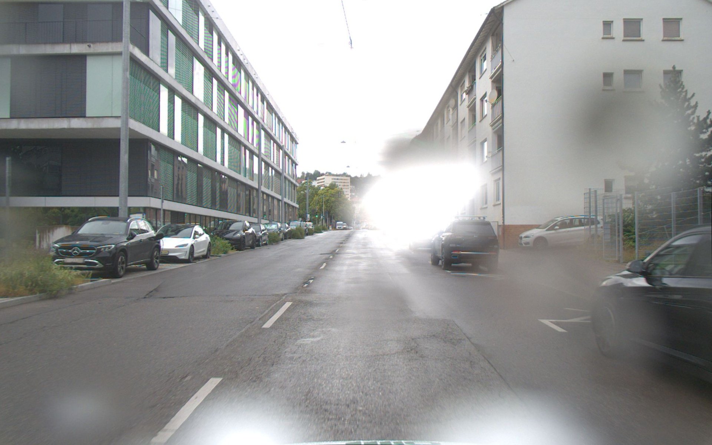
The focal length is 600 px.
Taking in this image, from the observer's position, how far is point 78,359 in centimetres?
750

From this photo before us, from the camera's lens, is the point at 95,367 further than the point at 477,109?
No

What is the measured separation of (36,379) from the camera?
6.52 metres

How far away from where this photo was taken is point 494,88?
36118 mm

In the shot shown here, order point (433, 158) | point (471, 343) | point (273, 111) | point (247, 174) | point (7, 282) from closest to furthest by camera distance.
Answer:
point (471, 343) → point (7, 282) → point (247, 174) → point (433, 158) → point (273, 111)

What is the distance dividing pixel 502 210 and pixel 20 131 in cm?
2559

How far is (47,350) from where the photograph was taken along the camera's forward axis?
8.07 m

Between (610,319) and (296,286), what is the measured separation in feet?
31.7

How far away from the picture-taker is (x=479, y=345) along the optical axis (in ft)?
27.7

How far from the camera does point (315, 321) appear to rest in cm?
1031

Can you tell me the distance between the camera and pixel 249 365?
7.06m

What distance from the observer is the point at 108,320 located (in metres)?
10.6

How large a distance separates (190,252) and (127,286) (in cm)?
686

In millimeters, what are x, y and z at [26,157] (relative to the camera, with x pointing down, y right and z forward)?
(-3225, -18452, 32955)

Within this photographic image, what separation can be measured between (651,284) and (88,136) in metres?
30.7

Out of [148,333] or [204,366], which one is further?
[148,333]

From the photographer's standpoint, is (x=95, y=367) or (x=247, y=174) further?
(x=247, y=174)

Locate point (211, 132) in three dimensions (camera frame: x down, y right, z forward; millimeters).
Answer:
(-6438, -11716, 46792)

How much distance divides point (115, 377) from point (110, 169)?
95.5 ft

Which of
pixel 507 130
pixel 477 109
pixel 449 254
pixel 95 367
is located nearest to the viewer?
pixel 95 367

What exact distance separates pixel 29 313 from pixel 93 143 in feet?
78.4

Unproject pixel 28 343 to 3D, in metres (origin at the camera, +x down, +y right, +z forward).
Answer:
(1.70, -4.77, 8.57)

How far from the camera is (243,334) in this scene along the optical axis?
356 inches
